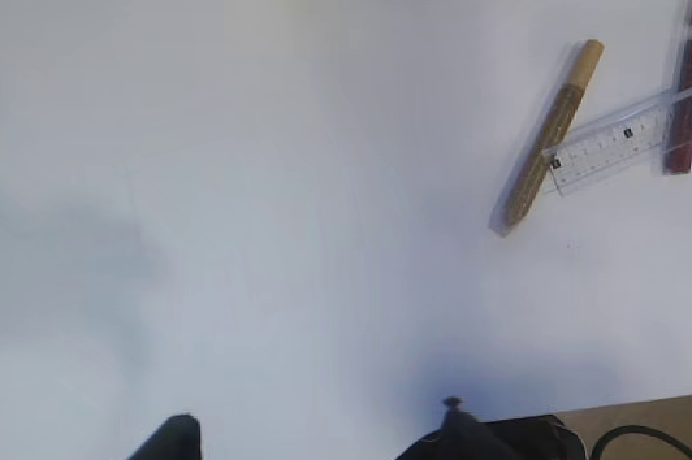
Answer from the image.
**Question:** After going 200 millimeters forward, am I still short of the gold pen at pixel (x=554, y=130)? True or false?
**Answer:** true

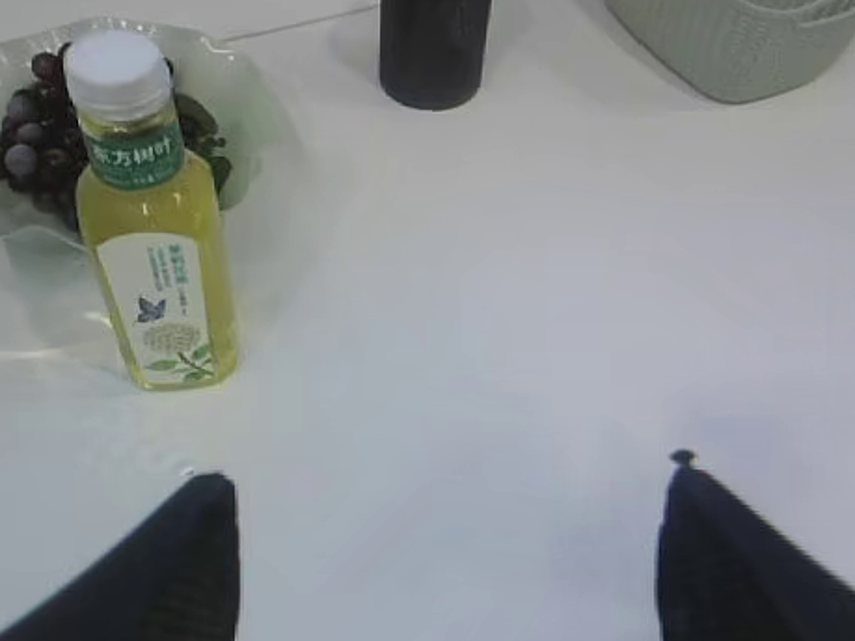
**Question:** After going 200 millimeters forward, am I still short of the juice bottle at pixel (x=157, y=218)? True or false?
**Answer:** true

